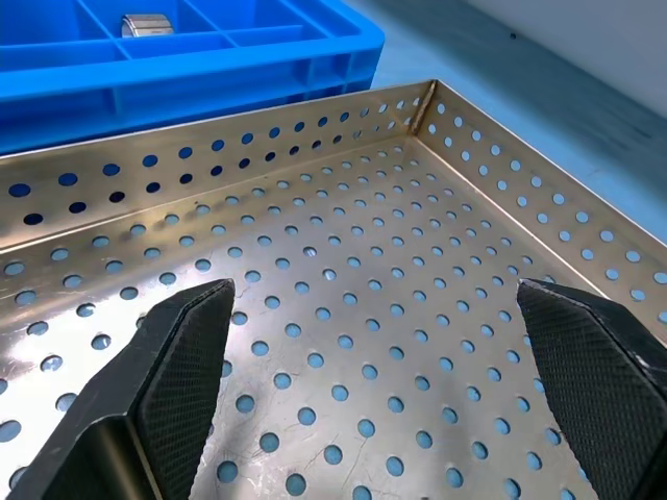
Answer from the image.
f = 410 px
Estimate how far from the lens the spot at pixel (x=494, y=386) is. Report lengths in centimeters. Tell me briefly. About 16.3 cm.
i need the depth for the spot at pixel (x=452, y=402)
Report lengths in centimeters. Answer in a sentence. The depth is 15.4 cm.
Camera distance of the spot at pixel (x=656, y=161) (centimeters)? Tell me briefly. Roughly 32.2 cm from the viewpoint.
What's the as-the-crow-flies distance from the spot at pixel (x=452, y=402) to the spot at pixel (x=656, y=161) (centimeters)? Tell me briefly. 30.1 cm or so.
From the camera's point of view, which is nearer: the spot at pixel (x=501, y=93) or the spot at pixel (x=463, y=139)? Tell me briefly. The spot at pixel (x=463, y=139), by the look of it.
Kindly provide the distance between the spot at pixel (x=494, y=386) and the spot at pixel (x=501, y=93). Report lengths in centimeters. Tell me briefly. approx 27.3 cm
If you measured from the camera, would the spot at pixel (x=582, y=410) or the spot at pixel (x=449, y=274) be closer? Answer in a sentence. Pretty sure it's the spot at pixel (x=582, y=410).
